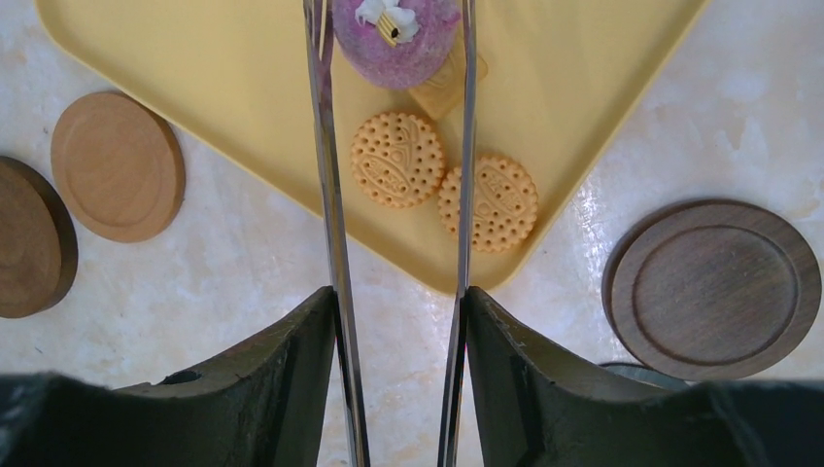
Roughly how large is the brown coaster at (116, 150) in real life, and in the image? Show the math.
Physical span ≈ 8.8 cm
Opposite edges: (118, 93), (118, 240)
Span in pixels = 240 − 93 = 147 px
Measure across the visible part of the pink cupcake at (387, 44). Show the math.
Physical span ≈ 4.3 cm
Opposite edges: (340, 44), (452, 44)
Span in pixels = 452 − 340 = 112 px
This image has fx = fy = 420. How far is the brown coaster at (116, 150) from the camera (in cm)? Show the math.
Depth = focal length × physical span ÷ span in pixels = 420 × 8.8 ÷ 147 = 25.1 cm
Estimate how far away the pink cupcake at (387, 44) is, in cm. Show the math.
Depth = focal length × physical span ÷ span in pixels = 420 × 4.3 ÷ 112 = 16.1 cm
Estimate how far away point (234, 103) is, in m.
0.230
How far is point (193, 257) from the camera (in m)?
0.258
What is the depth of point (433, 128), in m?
0.208
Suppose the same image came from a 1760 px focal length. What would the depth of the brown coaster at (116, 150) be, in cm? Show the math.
Depth = focal length × physical span ÷ span in pixels = 1760 × 8.8 ÷ 147 = 105.4 cm
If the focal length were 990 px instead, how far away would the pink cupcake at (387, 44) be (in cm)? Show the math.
Depth = focal length × physical span ÷ span in pixels = 990 × 4.3 ÷ 112 = 38.0 cm
